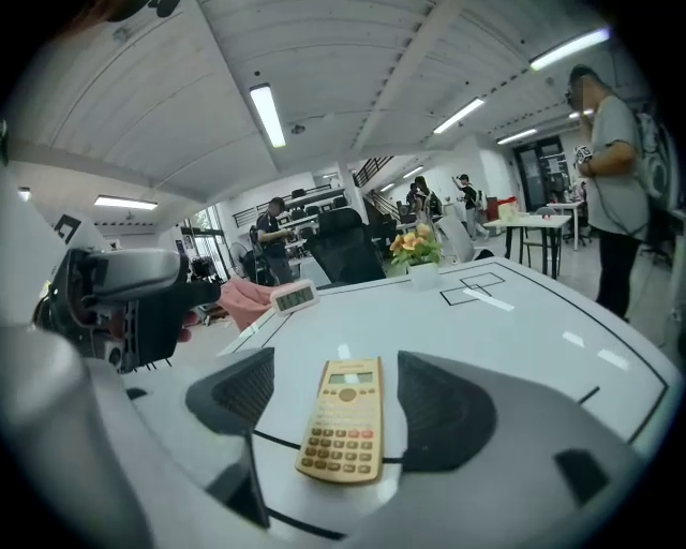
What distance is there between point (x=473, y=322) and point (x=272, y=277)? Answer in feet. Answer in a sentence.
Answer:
I'd say 7.6 ft.
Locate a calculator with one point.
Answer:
(x=346, y=419)
